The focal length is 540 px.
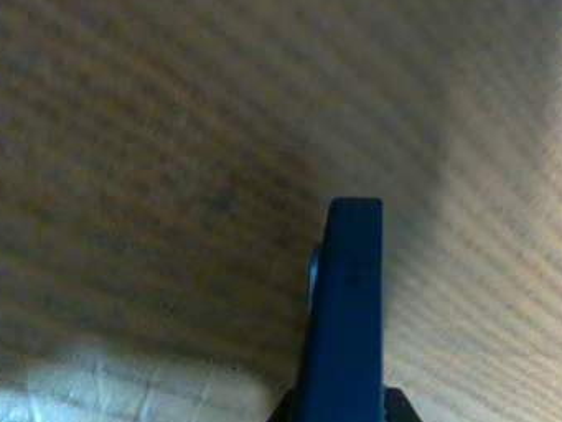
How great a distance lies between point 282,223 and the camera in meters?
0.088

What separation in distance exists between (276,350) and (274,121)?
0.138 ft

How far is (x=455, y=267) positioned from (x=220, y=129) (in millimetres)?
57

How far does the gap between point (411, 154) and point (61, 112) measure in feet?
0.176

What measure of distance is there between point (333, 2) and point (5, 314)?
63 mm

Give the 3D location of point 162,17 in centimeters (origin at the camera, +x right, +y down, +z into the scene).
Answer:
(-1.5, -2.4, 7.0)

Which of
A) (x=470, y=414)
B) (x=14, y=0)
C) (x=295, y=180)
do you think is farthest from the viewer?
(x=470, y=414)

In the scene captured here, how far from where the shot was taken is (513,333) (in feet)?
0.398

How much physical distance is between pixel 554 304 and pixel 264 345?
7.4 centimetres

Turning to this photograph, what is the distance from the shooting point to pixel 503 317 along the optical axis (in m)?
0.117

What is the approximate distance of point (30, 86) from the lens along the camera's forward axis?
0.068 m

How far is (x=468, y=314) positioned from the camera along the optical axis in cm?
11.3

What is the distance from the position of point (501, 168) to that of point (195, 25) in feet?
0.205

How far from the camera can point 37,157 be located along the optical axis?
2.82 inches

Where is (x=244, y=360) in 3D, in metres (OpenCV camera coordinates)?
(-0.006, 0.027, 0.096)

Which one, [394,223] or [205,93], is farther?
[394,223]

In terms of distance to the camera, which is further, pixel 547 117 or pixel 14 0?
pixel 547 117

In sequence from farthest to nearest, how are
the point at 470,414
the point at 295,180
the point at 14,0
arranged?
1. the point at 470,414
2. the point at 295,180
3. the point at 14,0

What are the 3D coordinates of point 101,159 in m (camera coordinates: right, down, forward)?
(-0.023, -0.007, 0.074)

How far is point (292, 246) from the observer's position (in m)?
0.090

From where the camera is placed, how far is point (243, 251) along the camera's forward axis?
0.286ft

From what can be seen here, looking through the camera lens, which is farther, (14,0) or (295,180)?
(295,180)

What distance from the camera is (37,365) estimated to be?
0.083 m
